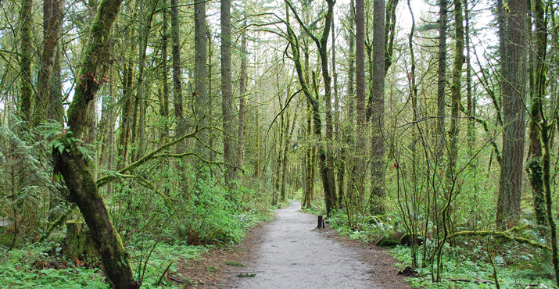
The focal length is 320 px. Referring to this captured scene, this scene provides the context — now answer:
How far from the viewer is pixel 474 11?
7785 mm

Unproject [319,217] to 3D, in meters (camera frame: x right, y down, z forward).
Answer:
(1.51, 2.78, 12.20)

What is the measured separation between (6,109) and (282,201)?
2605 centimetres

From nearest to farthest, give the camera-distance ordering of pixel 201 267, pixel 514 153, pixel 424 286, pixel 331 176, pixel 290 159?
pixel 424 286 < pixel 201 267 < pixel 514 153 < pixel 331 176 < pixel 290 159

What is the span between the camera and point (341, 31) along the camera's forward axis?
733 inches

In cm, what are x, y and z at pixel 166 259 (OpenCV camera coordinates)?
(-196, 199, 554)

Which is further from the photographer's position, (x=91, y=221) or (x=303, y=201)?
(x=303, y=201)

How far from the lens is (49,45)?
639 centimetres

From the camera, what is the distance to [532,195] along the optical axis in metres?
6.30

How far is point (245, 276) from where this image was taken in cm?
572

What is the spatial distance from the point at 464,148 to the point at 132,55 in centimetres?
809

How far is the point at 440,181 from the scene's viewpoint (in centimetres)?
470

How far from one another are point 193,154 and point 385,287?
12.4ft

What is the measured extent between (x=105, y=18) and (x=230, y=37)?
8.77 m

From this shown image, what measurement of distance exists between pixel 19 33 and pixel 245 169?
200 inches

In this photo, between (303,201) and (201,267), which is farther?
(303,201)

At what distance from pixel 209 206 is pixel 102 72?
13.9 ft

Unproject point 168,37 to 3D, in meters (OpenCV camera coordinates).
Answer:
(-3.46, -3.33, 10.02)

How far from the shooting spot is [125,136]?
11.6m

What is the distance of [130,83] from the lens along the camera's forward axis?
1201 centimetres

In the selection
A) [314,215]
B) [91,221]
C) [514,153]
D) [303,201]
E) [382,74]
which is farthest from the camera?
[303,201]

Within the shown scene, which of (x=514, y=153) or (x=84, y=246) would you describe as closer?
(x=84, y=246)

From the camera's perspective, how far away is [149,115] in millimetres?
14133
